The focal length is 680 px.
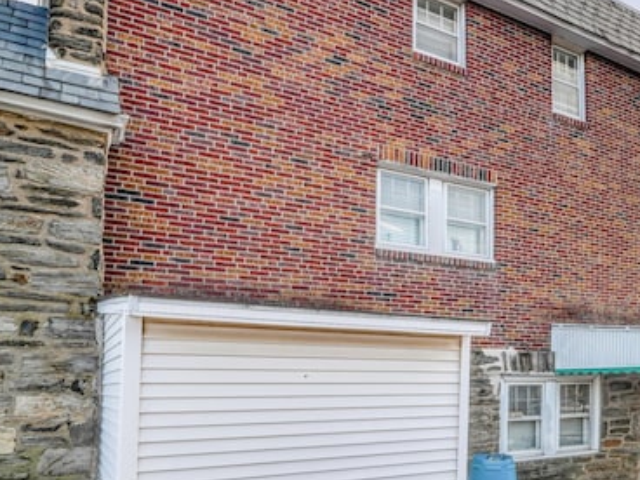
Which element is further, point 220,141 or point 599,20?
point 599,20

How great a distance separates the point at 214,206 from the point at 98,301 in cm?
167

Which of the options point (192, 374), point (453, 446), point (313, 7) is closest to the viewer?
point (192, 374)

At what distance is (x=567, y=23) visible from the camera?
34.8ft

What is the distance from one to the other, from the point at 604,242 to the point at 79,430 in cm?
857

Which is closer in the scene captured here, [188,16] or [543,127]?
[188,16]

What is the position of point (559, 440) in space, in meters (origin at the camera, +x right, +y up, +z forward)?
(3.75, -3.15, 10.39)

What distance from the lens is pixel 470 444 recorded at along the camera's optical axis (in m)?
9.42

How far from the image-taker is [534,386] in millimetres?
10276

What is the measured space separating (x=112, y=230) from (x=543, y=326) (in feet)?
21.7

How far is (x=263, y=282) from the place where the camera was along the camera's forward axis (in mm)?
8025

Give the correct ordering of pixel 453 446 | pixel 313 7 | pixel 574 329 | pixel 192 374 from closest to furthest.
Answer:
pixel 192 374, pixel 453 446, pixel 313 7, pixel 574 329

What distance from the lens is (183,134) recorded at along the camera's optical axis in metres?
7.68

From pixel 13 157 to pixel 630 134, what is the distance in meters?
9.91

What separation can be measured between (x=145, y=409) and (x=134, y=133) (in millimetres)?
3094

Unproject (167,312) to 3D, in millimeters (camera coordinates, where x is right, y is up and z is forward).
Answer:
(-1215, -580, 5659)

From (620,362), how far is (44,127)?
8090 millimetres

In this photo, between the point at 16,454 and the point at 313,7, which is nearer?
the point at 16,454

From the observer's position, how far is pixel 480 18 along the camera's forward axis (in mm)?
10161

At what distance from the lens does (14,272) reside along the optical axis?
258 inches

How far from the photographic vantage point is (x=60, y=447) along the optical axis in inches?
261

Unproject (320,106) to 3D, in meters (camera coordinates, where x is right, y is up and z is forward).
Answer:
(0.02, 1.70, 8.63)

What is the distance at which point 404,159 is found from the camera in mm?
9222
